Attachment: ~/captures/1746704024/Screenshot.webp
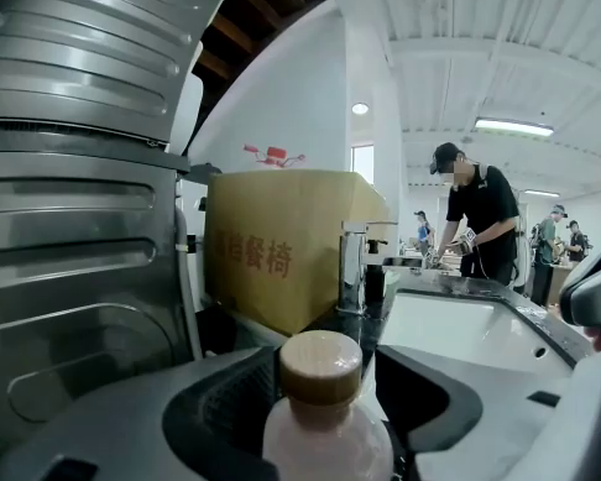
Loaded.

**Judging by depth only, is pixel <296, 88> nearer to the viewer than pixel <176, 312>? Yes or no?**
no

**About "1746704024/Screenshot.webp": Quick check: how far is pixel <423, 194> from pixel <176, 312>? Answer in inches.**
about 204.7 inches

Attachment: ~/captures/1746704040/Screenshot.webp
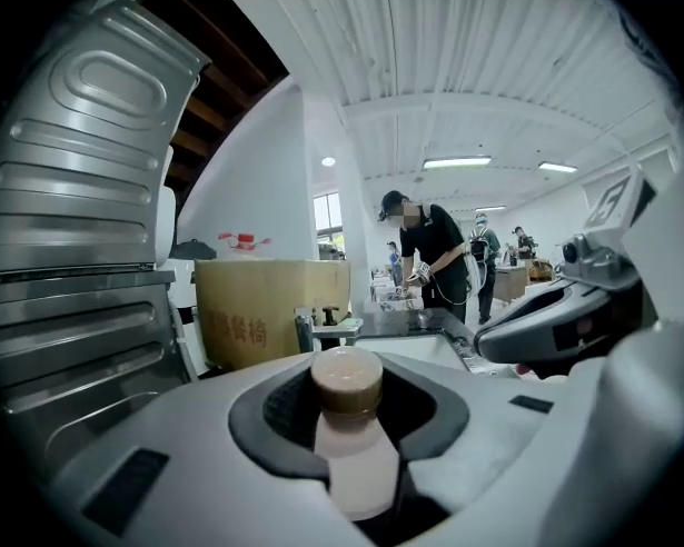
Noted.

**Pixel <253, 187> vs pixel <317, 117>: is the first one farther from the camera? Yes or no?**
no

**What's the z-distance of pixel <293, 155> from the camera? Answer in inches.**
about 40.9 inches

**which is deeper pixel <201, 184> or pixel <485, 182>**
pixel <485, 182>

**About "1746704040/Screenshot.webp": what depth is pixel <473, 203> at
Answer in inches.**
about 160.0 inches

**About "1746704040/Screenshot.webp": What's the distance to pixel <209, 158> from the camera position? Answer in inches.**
about 43.3 inches

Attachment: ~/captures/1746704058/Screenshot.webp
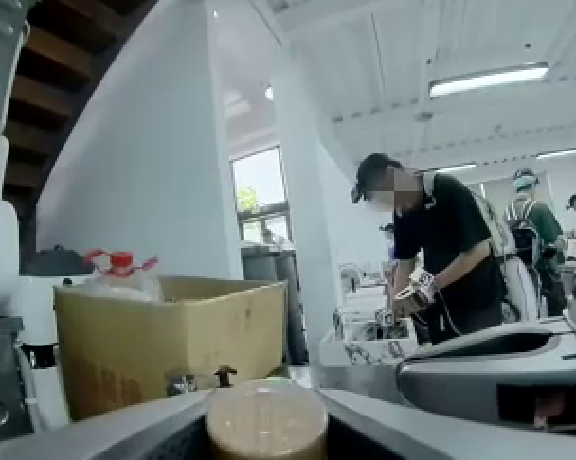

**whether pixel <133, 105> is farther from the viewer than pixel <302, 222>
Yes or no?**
no

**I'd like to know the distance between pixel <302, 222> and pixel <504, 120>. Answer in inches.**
about 161.4 inches

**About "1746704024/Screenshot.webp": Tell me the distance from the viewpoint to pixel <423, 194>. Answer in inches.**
about 161.1 inches

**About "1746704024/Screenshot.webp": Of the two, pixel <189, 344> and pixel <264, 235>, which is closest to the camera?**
pixel <189, 344>

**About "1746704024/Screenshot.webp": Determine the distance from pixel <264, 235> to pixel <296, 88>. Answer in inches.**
about 47.4 inches

